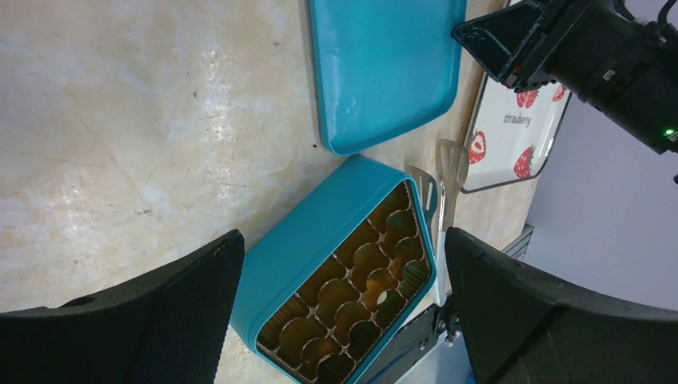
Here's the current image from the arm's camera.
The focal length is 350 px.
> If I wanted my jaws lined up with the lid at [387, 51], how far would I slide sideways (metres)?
right 0.036
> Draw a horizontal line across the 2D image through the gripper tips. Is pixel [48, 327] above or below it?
below
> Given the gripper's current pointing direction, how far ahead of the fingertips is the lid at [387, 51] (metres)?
0.203
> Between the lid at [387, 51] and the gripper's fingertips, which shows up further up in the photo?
the lid at [387, 51]
